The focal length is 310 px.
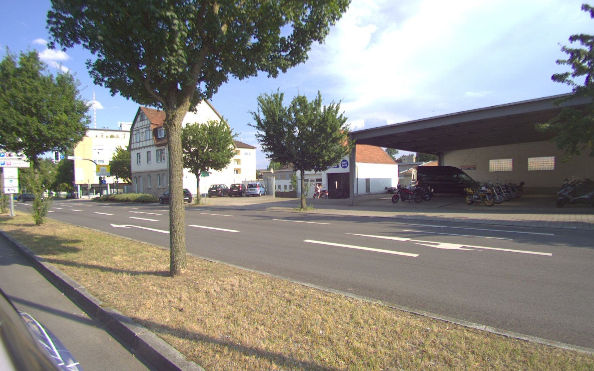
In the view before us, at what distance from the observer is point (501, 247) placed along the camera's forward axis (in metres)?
7.06

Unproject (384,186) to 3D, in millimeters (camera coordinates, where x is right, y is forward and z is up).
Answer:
(11048, 37006, -232)

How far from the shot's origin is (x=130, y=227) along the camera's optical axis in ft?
40.7

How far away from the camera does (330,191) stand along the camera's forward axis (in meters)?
37.9

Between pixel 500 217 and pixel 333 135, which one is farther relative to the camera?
pixel 333 135

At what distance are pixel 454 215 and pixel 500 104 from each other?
5.88 m

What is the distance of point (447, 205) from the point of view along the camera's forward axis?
1962 centimetres

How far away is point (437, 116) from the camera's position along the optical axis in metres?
16.9

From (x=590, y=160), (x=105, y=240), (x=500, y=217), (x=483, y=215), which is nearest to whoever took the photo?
(x=105, y=240)

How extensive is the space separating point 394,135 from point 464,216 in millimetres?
10177

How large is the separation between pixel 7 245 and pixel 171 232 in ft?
14.2

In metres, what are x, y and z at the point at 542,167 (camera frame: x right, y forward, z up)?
(23.77, 29.31, 1.55)

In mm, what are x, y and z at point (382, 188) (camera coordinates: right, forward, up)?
(10626, 36523, -456)

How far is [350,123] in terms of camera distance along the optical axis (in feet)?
64.6

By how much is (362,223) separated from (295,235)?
13.5 ft

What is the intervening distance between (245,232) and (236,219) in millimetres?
5009

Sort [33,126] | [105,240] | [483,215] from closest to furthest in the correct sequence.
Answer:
[105,240], [33,126], [483,215]

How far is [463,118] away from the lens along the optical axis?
53.5 feet

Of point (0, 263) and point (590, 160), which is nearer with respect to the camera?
point (0, 263)

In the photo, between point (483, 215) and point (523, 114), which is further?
point (523, 114)

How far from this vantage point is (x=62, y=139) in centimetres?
1108

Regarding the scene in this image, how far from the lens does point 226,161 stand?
83.9ft

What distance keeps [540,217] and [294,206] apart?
13.9 metres
